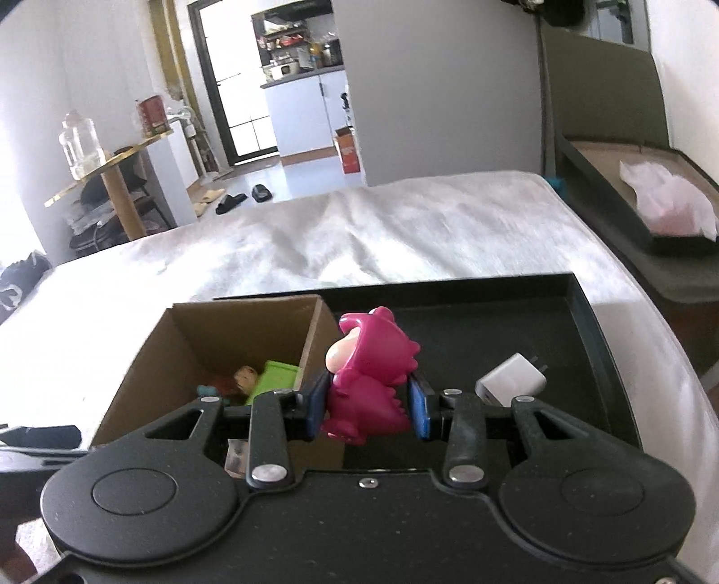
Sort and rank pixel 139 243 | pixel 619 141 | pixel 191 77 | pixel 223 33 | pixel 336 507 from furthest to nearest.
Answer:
pixel 191 77 → pixel 223 33 → pixel 139 243 → pixel 619 141 → pixel 336 507

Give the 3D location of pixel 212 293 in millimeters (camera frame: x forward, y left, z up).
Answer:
(456, 231, 2)

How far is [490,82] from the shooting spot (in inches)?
49.16

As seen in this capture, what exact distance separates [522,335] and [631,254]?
284 mm

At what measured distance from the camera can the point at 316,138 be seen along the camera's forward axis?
2.577 m

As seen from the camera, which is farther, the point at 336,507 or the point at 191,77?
the point at 191,77

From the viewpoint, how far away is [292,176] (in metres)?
2.421

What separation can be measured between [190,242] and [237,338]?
494mm

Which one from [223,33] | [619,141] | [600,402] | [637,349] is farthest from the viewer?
[223,33]

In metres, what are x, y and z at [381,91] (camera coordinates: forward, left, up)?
(1.309, -0.056, 0.916)

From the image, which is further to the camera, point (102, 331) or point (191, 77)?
point (191, 77)

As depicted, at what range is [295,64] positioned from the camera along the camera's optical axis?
7.218 ft

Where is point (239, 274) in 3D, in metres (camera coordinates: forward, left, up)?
(0.486, 0.198, 0.031)

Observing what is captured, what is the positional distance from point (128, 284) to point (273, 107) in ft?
7.891

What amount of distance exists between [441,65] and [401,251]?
1.259 m

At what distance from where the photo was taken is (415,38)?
1139mm

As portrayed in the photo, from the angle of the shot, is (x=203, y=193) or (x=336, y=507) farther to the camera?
(x=203, y=193)

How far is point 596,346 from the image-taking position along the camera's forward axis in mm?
246

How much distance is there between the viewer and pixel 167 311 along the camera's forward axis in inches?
10.12

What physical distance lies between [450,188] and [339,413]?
55.8cm

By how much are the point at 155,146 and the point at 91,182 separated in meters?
0.439

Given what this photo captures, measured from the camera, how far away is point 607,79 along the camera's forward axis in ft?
1.703

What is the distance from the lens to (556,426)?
2.83 inches
